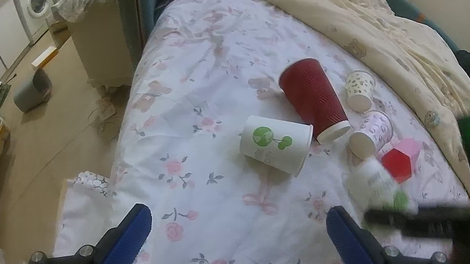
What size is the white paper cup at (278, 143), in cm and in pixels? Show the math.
Actual span: about 8.1 cm
Edge pixels: (242, 132), (307, 152)
Span in the image = sqrt((307 - 242)^2 + (152 - 132)^2) = 68 px
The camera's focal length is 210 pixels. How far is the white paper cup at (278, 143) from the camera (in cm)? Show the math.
Depth = focal length * actual span / span in the image = 210 * 8.1 / 68 = 25.0 cm
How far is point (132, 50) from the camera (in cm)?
45.5
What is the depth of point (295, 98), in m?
0.319
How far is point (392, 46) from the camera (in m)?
0.460
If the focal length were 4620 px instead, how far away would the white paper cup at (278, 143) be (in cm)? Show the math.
Depth = focal length * actual span / span in the image = 4620 * 8.1 / 68 = 550.3 cm
